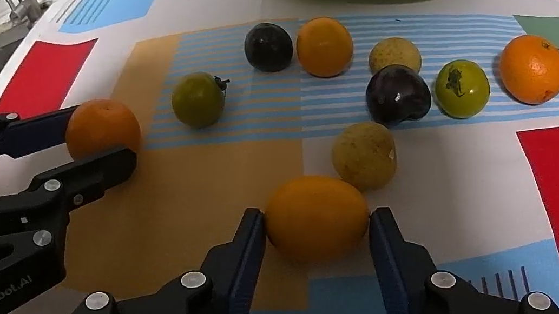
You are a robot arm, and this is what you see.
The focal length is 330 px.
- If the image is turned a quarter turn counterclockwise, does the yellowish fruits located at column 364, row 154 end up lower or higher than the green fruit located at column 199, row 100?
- Higher.
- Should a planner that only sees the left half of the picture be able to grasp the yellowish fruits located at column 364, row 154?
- No.
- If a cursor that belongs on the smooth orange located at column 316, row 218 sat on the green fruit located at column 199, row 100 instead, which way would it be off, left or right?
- Left.
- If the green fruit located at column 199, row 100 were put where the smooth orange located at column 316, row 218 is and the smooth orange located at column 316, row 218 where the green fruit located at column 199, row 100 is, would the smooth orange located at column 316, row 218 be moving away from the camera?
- Yes.
